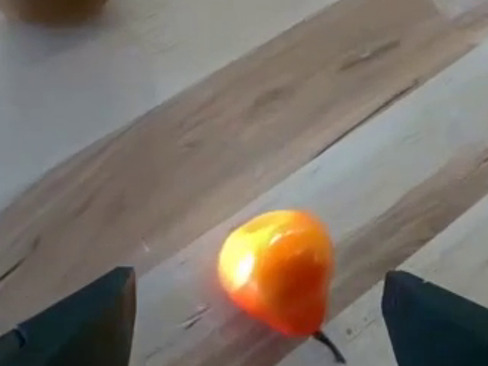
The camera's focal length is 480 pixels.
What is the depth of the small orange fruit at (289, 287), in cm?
13.3
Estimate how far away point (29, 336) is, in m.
0.071
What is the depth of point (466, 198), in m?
0.164
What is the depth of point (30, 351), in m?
0.067
